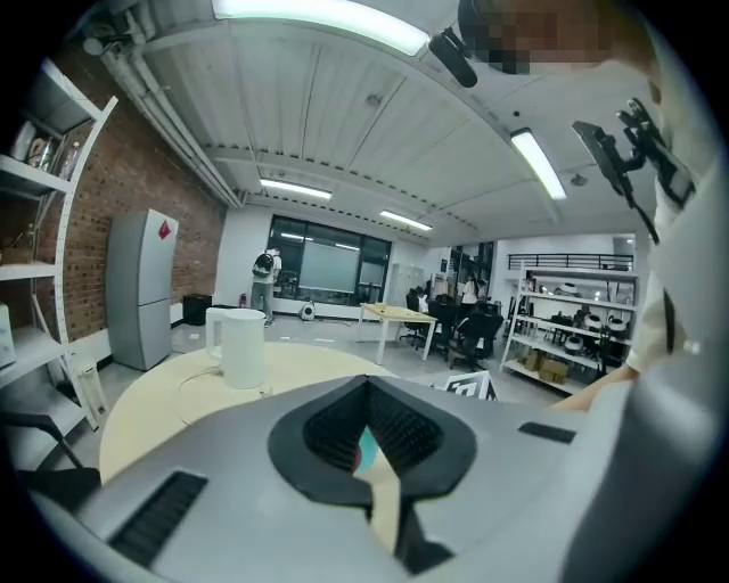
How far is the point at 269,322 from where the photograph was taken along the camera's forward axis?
338.8 centimetres

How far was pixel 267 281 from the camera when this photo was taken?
3.22 m

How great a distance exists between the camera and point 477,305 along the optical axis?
2347 mm

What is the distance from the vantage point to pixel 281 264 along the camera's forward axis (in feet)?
14.56
